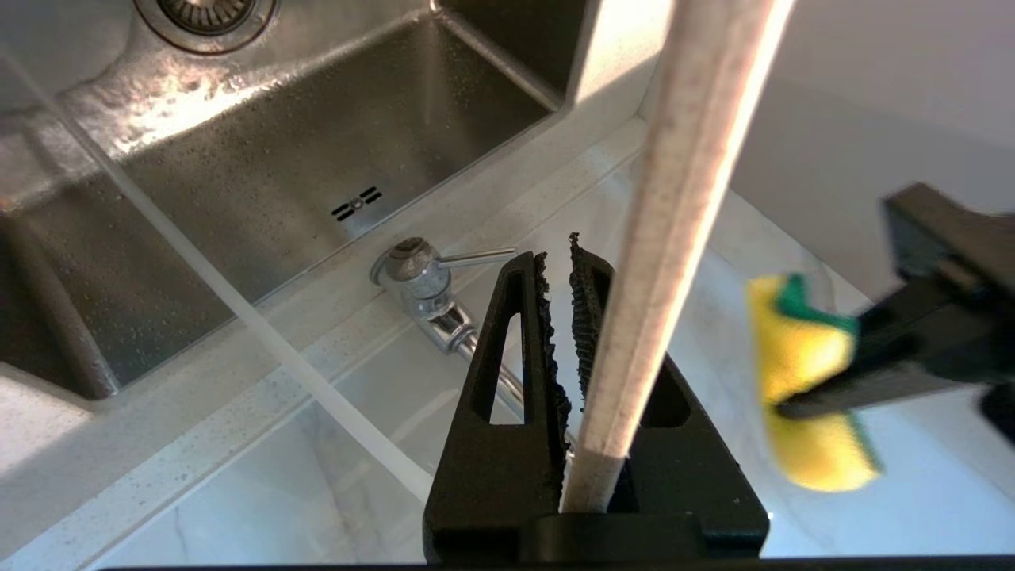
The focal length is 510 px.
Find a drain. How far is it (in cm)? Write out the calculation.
Position in the image: (206, 26)
Endpoints: (151, 26), (264, 26)
Apparent span = 264 - 151 = 113 px
Physical span: about 9.5 cm
Distance = focal length * physical span / apparent span = 510 * 9.5 / 113 = 42.9 cm
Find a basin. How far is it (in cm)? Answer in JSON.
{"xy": [283, 137], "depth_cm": 51.8}
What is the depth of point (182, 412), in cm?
44.5
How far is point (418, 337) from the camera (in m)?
0.582
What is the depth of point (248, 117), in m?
0.522
